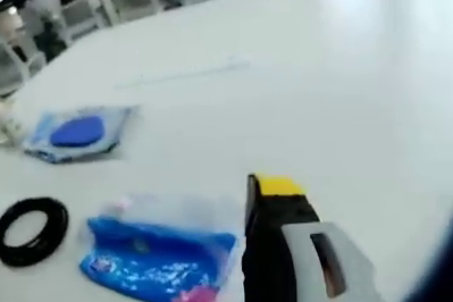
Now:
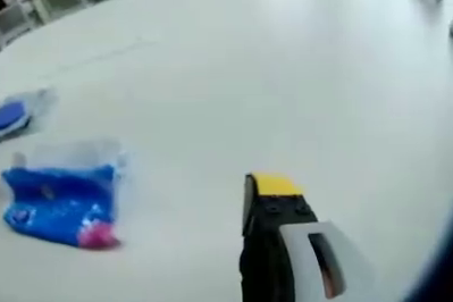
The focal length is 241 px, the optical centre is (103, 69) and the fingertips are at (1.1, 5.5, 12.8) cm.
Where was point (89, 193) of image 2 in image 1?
[191, 255]
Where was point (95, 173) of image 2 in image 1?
[209, 238]
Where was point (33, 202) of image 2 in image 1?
[119, 252]
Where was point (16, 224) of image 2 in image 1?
[95, 274]
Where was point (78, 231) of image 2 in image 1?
[174, 295]
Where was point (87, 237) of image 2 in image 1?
out of view
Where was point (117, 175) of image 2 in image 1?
[235, 244]
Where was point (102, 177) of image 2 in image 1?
[216, 244]
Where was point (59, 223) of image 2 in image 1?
[151, 282]
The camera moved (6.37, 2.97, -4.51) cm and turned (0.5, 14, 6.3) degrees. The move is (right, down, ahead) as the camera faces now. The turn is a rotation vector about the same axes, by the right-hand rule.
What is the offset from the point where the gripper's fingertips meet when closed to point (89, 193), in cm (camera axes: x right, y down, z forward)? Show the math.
Same point in image 1: (191, 255)
Lens distortion: too large to triangulate
Depth: about 19.6 cm
Right of the camera: about -1.3 cm
Down from the camera: about 11.1 cm
From the fingertips = (right, down, depth) - fingertips = (-1.3, 11.1, 19.6) - (1.1, 5.5, 12.8) = (-2.4, 5.6, 6.8) cm
If I closed now, would that point be between the fingertips? no
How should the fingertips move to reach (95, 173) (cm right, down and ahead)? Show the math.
Same point in image 1: (209, 238)
Lens distortion: too large to triangulate
Depth: about 19.2 cm
Right of the camera: about -0.6 cm
Down from the camera: about 8.8 cm
From the fingertips = (right, down, depth) - fingertips = (-0.6, 8.8, 19.2) - (1.1, 5.5, 12.8) = (-1.7, 3.3, 6.4) cm
If I closed now, would that point be between the fingertips? no
